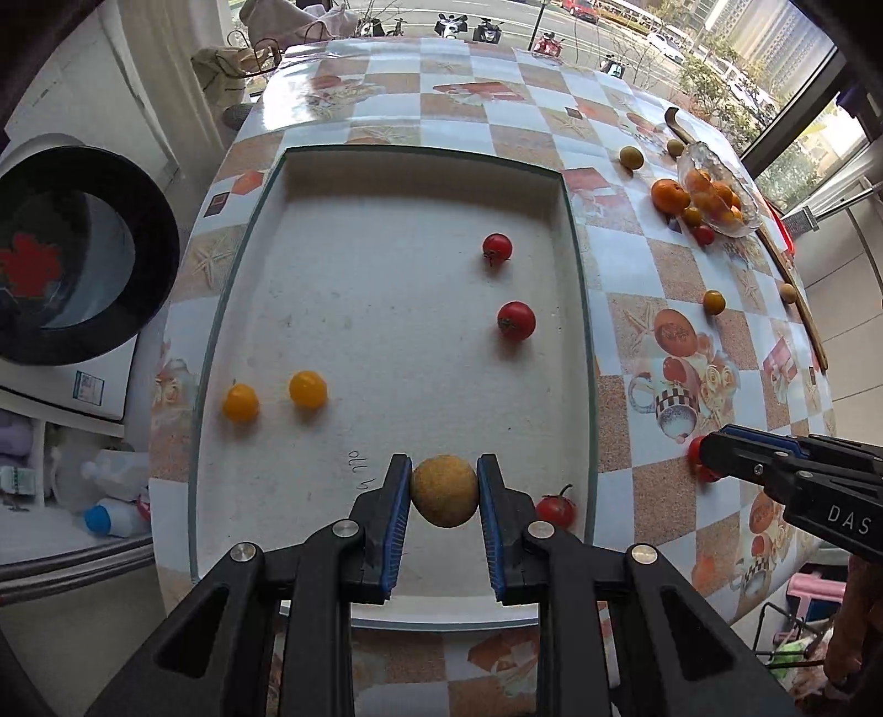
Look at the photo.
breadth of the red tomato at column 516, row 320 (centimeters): 2.2
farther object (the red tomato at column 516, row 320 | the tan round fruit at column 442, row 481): red tomato
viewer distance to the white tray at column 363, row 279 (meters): 0.202
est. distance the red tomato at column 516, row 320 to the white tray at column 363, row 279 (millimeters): 97
